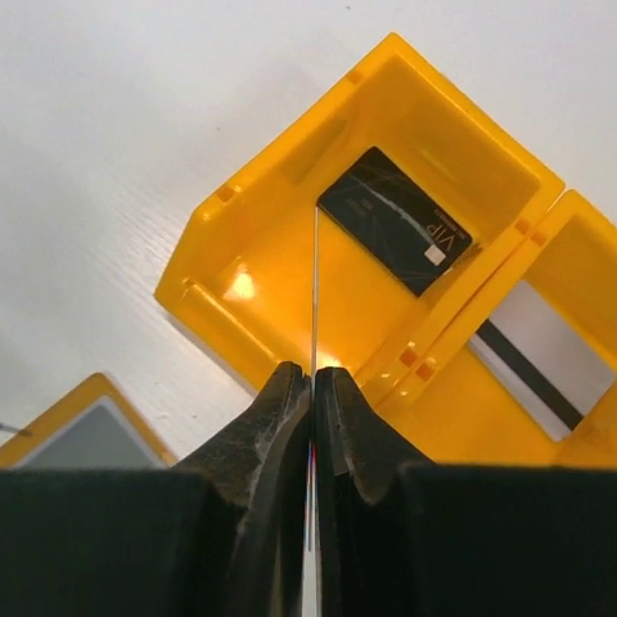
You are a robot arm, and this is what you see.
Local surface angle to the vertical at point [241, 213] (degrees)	3 deg
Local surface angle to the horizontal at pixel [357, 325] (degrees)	0 deg
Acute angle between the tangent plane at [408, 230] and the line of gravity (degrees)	88 deg
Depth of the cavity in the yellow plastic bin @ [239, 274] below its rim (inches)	3 in
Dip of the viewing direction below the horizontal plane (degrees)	78 deg
